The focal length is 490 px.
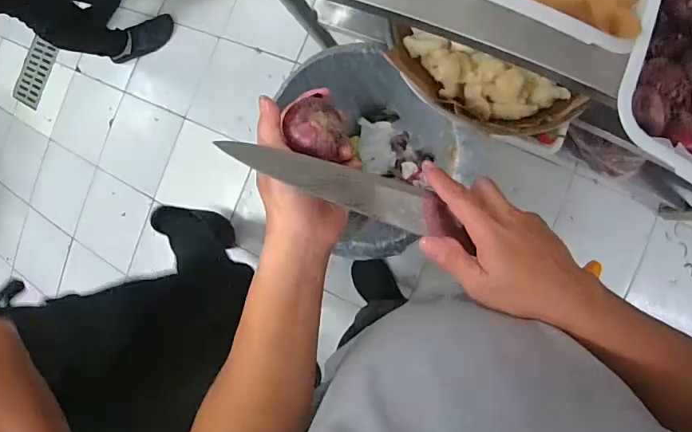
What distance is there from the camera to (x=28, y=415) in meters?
0.368

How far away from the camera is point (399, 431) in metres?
0.291

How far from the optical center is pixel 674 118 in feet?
1.423

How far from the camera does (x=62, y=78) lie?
1.793 meters

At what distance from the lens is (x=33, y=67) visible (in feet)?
6.045

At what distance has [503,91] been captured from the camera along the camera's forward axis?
75.9 cm

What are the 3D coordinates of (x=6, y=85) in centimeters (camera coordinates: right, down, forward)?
(-159.9, -58.7, 185.8)

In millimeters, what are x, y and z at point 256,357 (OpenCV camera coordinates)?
(-72, 117, 387)

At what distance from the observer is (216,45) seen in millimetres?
1602

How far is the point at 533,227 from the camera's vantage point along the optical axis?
1.274 ft

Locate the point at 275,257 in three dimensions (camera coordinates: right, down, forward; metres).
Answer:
(-0.057, 0.034, 0.399)

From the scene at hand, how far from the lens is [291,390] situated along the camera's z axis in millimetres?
387
